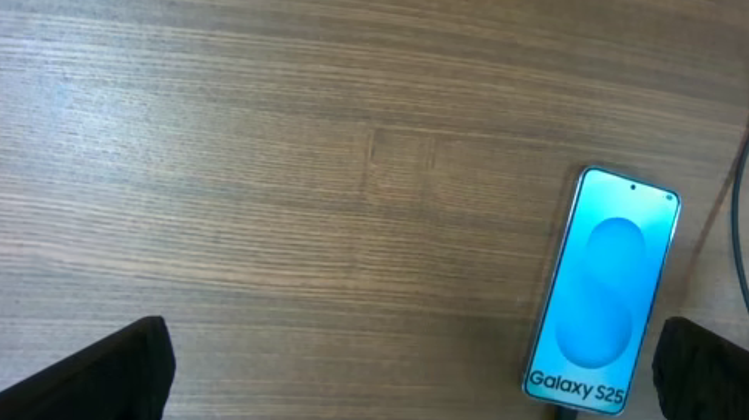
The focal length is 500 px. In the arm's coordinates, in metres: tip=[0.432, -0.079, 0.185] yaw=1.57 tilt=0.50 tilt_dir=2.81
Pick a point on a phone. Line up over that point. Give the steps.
Phone: pixel (620, 232)
Spot straight below the gripper: (358, 228)
Gap right in the image ≈ 0.161 m
Gap up in the image ≈ -0.003 m
Image right, in the arm's axes = (cos(yaw), sin(yaw)) = (cos(1.57), sin(1.57)) = (0.001, 1.000)
Image up, in the arm's axes = (-sin(yaw), cos(yaw)) = (-1.000, 0.001)
Move = gap right × image right + gap up × image up = 0.161 × (0.001, 1.000) + (-0.003) × (-1.000, 0.001) = (0.003, 0.161) m
Target = tip + move = (0.432, -0.079) + (0.003, 0.161) = (0.435, 0.082) m
Distance to move = √(0.003² + 0.161²) = 0.161 m
Already lined up (within 0.02 m)? 0.161 ≥ 0.02, so no
